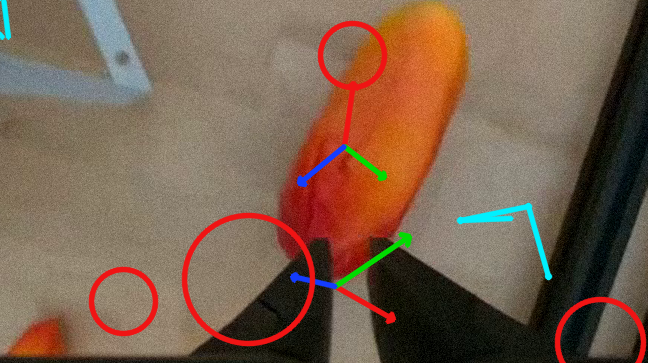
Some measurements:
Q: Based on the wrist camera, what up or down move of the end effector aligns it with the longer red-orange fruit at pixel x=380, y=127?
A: Up by 0.9 centimeters.
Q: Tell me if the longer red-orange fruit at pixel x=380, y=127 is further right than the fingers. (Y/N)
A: Y.
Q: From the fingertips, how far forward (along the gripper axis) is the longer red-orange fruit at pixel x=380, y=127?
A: Roughly 7.5 centimeters.
